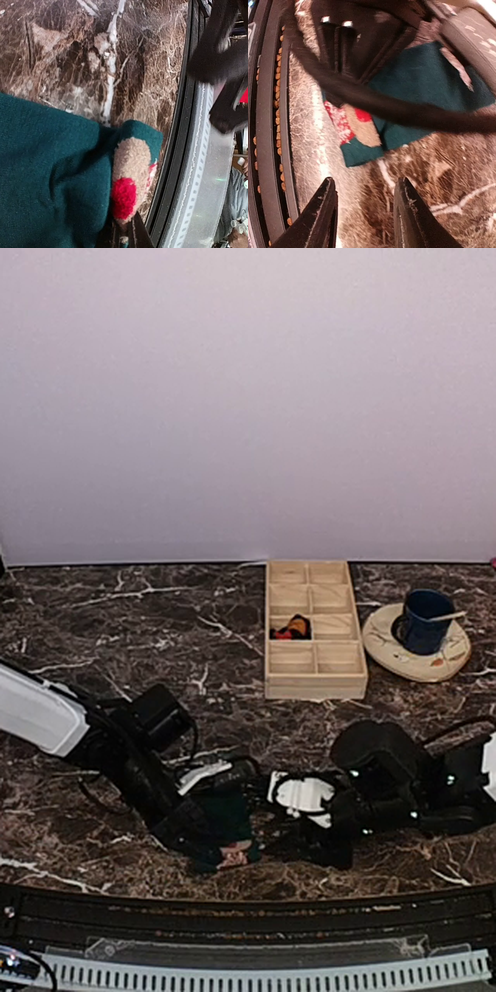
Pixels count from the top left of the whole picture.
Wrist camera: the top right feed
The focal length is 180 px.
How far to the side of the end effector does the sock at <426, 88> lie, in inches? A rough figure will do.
2 in right
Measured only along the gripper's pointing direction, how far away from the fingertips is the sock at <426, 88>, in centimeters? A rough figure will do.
about 10 cm
